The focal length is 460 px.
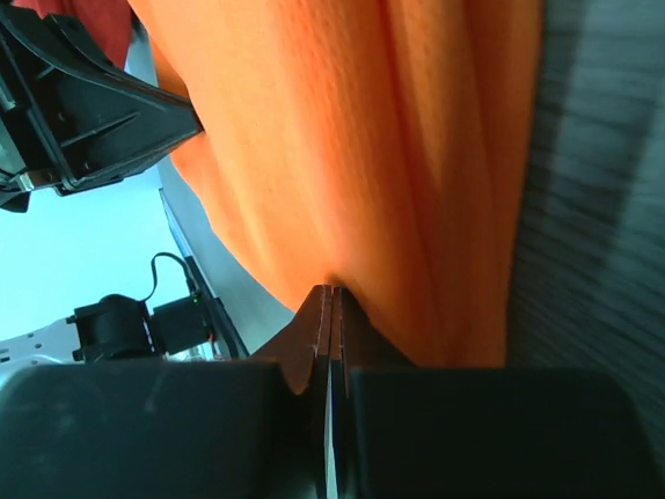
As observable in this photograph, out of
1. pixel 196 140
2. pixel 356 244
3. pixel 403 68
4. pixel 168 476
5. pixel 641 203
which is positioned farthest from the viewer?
pixel 196 140

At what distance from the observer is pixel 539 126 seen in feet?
0.246

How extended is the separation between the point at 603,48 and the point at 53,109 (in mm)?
274

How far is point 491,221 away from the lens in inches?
3.67

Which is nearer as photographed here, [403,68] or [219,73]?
[403,68]

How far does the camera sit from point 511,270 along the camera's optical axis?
98mm

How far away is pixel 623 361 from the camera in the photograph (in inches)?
2.93

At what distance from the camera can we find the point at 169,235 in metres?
0.844

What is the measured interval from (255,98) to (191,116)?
0.325 ft

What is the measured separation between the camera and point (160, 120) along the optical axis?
247mm

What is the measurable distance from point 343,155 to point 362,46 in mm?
22

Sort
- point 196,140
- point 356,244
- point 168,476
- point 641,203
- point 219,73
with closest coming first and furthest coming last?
point 168,476, point 641,203, point 356,244, point 219,73, point 196,140

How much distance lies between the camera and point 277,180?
16.8cm

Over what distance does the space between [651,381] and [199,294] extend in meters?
0.542

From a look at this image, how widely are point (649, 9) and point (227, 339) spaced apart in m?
0.494

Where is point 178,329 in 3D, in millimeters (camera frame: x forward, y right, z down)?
(539, -181, 94)

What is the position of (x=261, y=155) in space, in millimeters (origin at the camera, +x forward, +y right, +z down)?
(172, -27, -36)

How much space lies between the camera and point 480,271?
10.0 centimetres

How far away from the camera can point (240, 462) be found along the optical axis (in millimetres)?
33

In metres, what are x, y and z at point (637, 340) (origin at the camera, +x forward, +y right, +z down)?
(0.071, 0.048, 0.015)

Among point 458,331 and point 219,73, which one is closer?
point 458,331

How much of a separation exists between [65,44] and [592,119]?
0.295m

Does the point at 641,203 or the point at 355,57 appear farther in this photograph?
the point at 355,57
